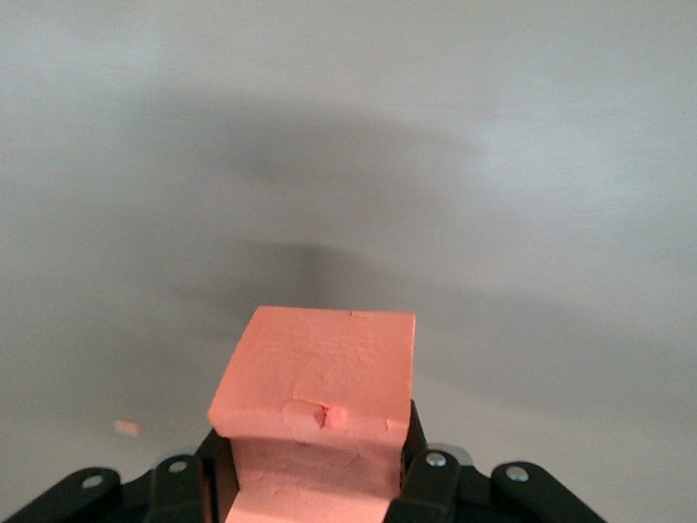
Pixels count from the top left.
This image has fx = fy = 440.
**quick check: point (482, 48) or the orange block located at (316, 383) closer to cam?**
the orange block located at (316, 383)

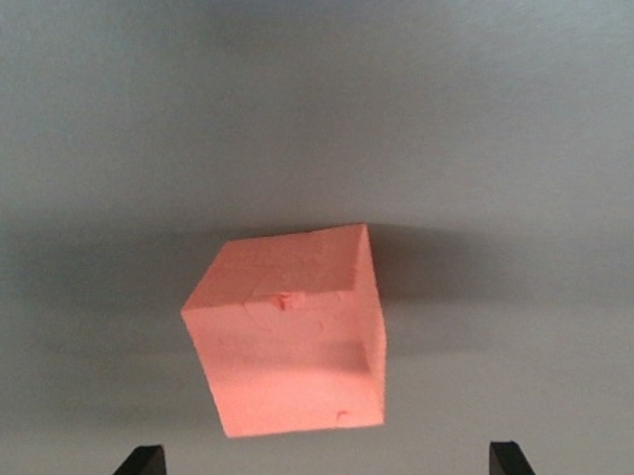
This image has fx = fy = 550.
**quick check: point (495, 295) or point (292, 360) closer to cam?**
point (292, 360)

